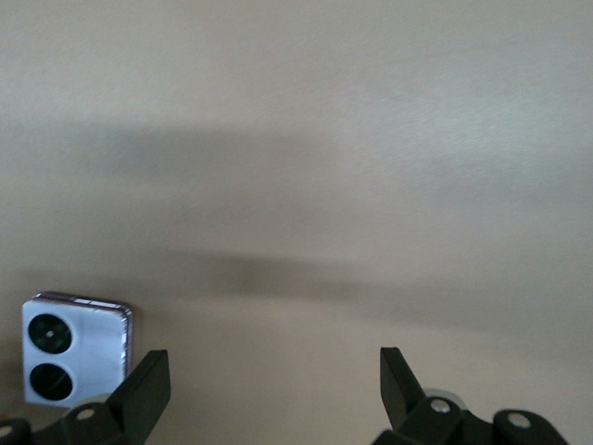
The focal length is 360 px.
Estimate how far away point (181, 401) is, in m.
0.28
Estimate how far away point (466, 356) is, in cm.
26.4
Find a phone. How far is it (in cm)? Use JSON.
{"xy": [77, 337], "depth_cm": 25.2}
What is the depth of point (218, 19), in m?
0.22
